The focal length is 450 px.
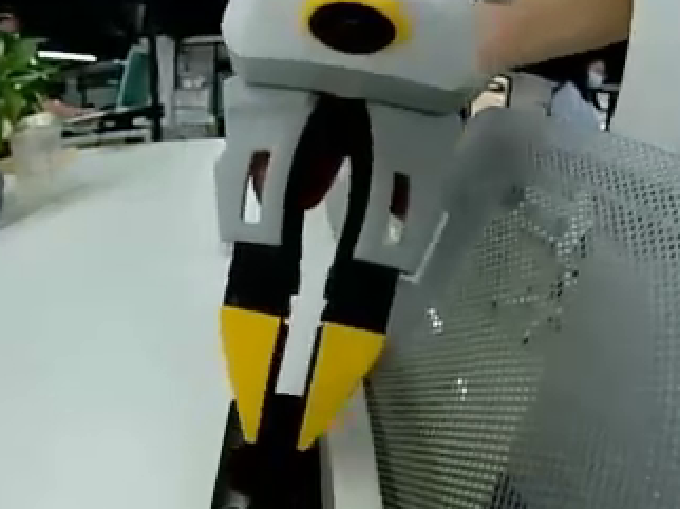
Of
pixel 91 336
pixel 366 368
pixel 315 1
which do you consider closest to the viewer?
pixel 315 1

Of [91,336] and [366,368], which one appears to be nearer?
[366,368]

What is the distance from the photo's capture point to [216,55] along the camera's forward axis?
5580mm

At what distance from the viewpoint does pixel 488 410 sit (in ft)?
0.573

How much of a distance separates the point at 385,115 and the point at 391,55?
1.13 inches

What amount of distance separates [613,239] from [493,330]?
0.071 meters

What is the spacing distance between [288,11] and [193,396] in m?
0.172

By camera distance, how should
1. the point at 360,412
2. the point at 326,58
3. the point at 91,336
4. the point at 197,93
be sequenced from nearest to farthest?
the point at 326,58 < the point at 360,412 < the point at 91,336 < the point at 197,93

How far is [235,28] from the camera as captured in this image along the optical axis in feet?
0.422

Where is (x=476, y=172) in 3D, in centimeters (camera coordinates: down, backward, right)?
(-5.1, -25.3, 8.0)

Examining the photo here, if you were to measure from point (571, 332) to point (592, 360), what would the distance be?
16 mm

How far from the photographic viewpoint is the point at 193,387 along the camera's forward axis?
204 millimetres

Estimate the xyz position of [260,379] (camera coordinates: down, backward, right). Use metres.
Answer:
(0.045, -0.154, -0.028)

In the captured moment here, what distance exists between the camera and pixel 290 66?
14.0 centimetres

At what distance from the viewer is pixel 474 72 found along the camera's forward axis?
13.3 cm

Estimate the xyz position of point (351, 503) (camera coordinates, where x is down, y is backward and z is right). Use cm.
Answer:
(9.1, -14.7, 0.7)

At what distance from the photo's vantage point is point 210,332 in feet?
0.844

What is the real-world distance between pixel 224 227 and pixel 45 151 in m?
0.561

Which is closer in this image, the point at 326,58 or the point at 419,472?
the point at 326,58

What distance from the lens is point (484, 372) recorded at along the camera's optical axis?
7.38 inches

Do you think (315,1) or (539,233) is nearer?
(315,1)

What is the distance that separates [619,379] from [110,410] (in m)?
0.218

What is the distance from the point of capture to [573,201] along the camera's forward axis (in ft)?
0.620
